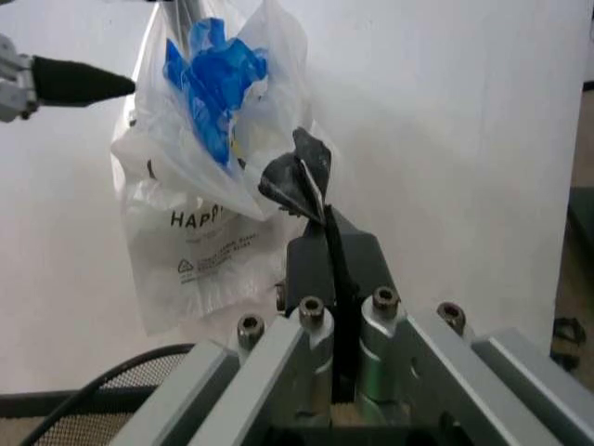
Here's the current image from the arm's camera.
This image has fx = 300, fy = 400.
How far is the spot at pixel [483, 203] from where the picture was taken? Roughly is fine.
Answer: roughly 44 cm
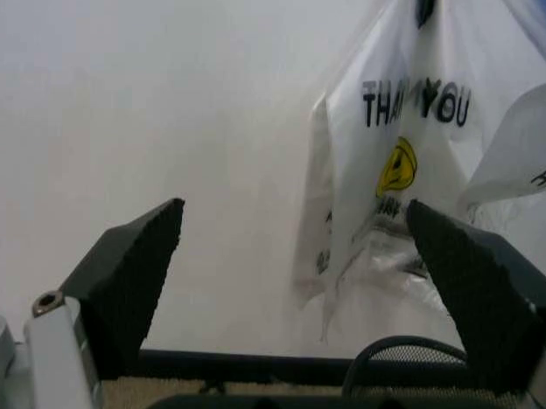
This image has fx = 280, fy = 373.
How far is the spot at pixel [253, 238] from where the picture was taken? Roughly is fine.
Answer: roughly 48 cm
